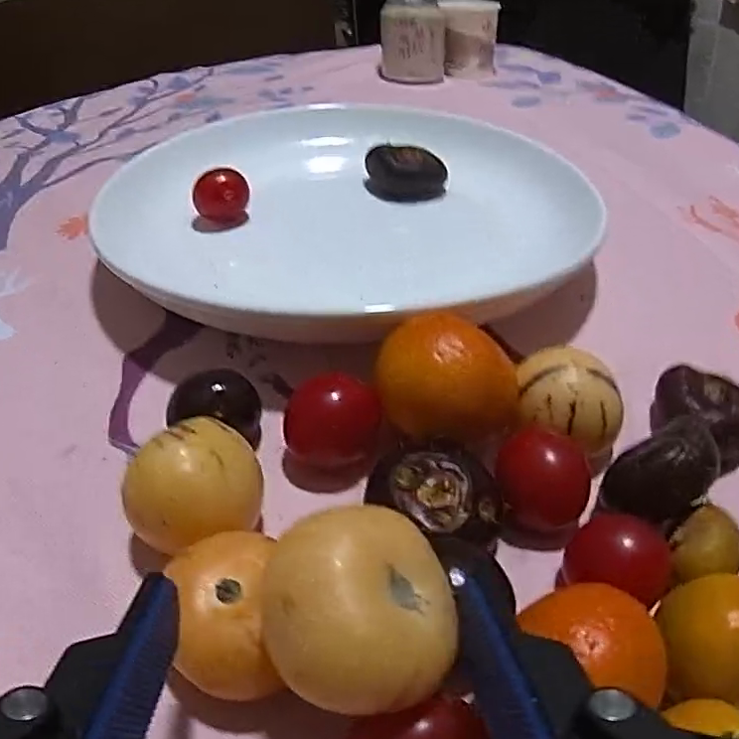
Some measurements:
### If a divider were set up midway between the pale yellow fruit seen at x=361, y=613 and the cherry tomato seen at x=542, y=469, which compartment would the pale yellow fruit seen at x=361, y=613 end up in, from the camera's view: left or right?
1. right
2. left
2.

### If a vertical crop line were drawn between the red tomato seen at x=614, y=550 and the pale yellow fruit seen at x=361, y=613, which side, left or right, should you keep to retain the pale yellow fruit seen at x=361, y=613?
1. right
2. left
2.

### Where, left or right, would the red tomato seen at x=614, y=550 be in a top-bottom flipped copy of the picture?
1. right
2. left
1.

